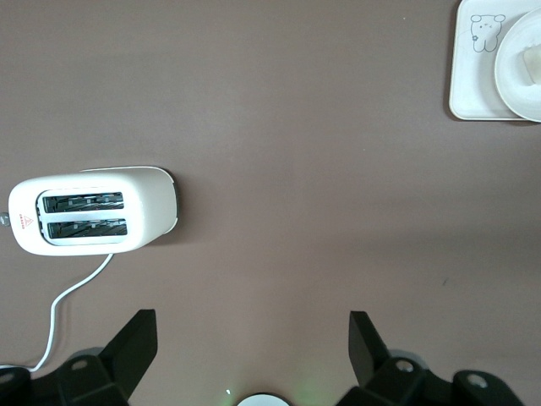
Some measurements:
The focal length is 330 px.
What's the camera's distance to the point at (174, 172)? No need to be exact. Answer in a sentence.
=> The point at (174, 172) sits about 0.65 m away.
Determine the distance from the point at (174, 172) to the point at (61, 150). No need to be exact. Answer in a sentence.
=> The distance is about 0.23 m.
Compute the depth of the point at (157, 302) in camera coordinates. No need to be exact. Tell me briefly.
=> About 0.69 m from the camera.
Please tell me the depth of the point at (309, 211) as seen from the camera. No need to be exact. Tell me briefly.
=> 0.65 m from the camera.
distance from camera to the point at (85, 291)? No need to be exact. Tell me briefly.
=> Approximately 0.70 m.
